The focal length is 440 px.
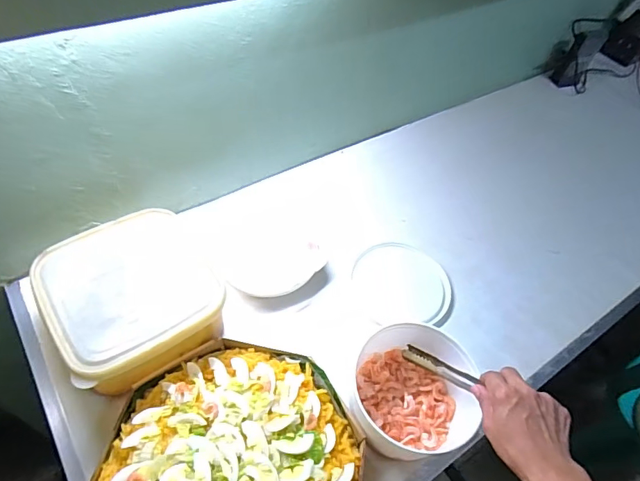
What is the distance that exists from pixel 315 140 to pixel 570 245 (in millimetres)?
560

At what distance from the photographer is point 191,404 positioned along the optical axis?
0.544 m

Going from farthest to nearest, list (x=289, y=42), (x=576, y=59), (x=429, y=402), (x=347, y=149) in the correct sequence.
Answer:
1. (x=576, y=59)
2. (x=347, y=149)
3. (x=289, y=42)
4. (x=429, y=402)

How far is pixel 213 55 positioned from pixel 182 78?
5.5cm

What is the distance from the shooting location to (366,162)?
94.3 cm

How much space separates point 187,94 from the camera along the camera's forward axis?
0.646 metres

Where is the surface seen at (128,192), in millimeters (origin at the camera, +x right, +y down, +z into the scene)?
(-297, -74, 681)

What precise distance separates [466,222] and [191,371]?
24.13 inches

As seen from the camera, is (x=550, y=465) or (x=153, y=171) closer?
(x=550, y=465)

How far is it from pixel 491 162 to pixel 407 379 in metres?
0.660

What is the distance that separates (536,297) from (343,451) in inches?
18.16

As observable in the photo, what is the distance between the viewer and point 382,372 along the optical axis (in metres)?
0.620

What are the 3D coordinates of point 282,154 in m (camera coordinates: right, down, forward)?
(-0.072, -0.167, 0.863)

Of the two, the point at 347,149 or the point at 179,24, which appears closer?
the point at 179,24

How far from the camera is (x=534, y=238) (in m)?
0.913

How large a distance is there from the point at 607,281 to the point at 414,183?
0.409 metres

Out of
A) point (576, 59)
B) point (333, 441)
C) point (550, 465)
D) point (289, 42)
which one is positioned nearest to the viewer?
point (550, 465)

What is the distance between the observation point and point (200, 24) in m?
0.579

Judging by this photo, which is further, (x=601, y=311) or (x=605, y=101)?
(x=605, y=101)

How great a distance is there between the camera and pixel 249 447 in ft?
1.705

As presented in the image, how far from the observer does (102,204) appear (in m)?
0.662

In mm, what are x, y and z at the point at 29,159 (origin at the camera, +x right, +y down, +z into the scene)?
(-366, -102, 551)

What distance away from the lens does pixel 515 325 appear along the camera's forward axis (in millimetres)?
736
